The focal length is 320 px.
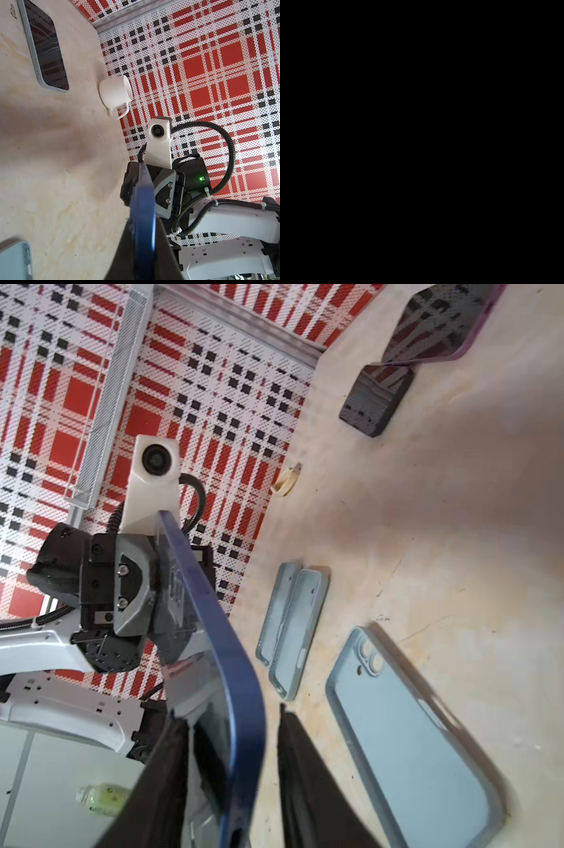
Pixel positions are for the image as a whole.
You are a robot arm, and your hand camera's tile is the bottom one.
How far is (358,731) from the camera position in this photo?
27.1 centimetres

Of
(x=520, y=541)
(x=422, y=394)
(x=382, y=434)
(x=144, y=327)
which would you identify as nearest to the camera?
(x=520, y=541)

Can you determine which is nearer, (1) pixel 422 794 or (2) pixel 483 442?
(1) pixel 422 794

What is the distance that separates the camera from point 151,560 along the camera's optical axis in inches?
6.29

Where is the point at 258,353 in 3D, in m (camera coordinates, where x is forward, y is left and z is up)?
(0.750, 0.061, 0.480)

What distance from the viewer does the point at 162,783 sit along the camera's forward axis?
6.4cm

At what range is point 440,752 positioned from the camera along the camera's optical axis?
0.676 ft

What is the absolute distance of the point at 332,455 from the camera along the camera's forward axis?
0.49 m

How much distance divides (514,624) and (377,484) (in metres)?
0.20

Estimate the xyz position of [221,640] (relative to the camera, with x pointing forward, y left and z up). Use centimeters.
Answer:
(7.7, 1.5, -1.7)

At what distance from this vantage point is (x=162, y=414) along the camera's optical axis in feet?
2.33

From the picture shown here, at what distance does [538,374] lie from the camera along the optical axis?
22.6cm

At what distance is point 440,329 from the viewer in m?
0.33

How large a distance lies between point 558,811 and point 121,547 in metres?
0.25

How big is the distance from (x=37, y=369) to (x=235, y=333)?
0.45 metres

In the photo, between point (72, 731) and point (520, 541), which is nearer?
point (520, 541)

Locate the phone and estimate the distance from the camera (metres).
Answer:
(215,635), 0.079 metres

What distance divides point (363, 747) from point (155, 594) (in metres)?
0.20
